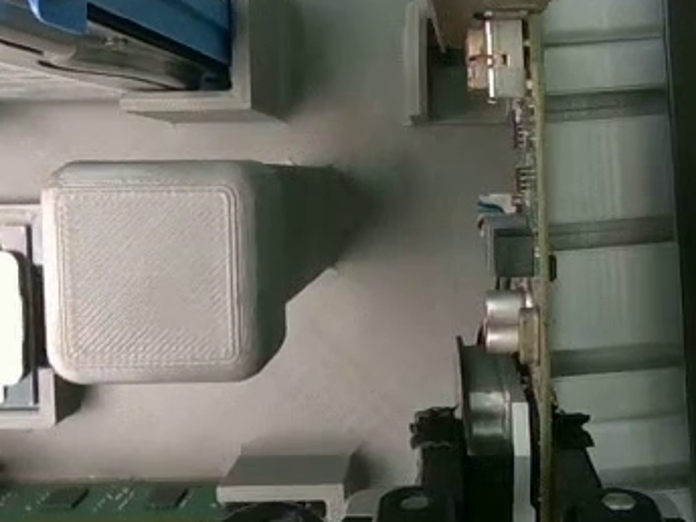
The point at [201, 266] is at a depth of 10 cm.
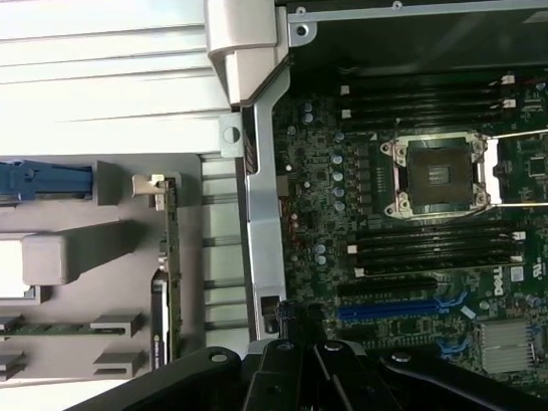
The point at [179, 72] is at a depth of 37 cm.
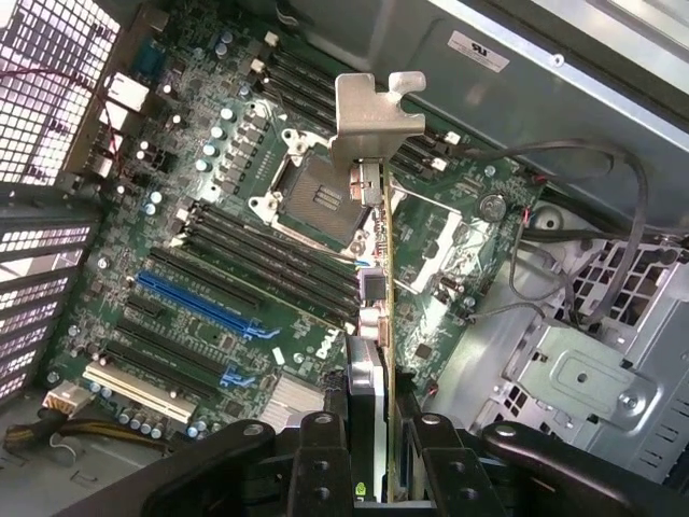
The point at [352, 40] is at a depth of 27 cm.
